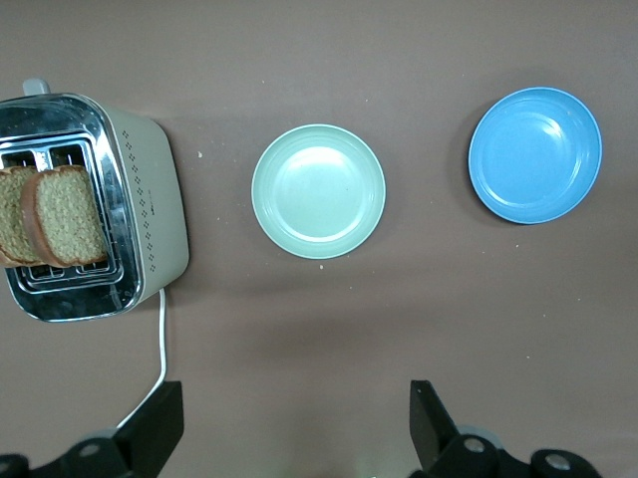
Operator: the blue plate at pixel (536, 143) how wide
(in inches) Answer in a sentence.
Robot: For the blue plate at pixel (536, 143), the width is 8 in.
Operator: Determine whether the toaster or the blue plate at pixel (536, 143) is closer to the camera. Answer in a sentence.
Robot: In the comparison between the toaster and the blue plate at pixel (536, 143), the closer to the camera is the toaster.
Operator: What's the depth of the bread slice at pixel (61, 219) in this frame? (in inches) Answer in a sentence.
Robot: Looking through the camera, the bread slice at pixel (61, 219) is about 16 in away.
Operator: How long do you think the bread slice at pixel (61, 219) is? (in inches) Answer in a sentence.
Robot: From one end to the other, the bread slice at pixel (61, 219) is roughly 4 in.
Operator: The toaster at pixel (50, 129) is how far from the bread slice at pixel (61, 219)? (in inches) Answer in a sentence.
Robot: The real-world distance between the bread slice at pixel (61, 219) and the toaster at pixel (50, 129) is approximately 4 in.
